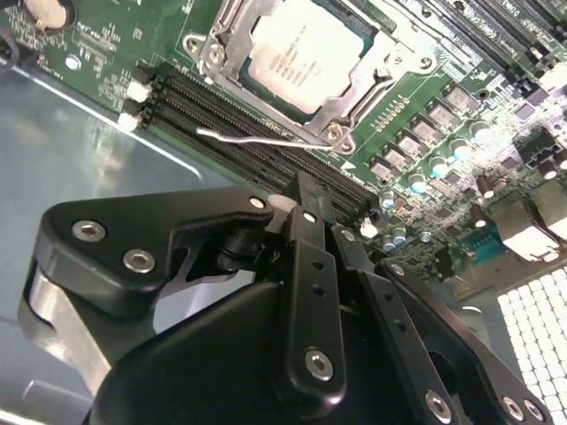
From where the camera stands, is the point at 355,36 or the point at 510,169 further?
the point at 510,169

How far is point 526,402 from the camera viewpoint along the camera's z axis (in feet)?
0.268

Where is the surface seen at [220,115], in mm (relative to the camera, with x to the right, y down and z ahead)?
(-34, -53, 193)

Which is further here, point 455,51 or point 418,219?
point 418,219

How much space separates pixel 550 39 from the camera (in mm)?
140

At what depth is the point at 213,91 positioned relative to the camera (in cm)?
18.6

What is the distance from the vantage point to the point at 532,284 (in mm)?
187

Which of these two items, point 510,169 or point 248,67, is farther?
point 510,169

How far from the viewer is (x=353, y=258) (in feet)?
0.370

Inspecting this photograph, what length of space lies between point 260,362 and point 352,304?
4.0 cm

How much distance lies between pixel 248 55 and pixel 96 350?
14.1 cm

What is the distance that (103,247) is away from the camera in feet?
0.225

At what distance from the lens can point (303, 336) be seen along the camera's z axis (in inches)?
2.63

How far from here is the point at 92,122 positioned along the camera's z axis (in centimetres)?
19.4

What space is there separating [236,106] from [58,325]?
14.4 centimetres

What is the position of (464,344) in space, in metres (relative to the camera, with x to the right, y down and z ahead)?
(0.049, 0.036, 0.093)

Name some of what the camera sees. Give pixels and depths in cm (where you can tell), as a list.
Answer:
- cpu (306, 53): 15.7 cm
- thin wire lever (259, 140)

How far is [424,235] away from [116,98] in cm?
20.6
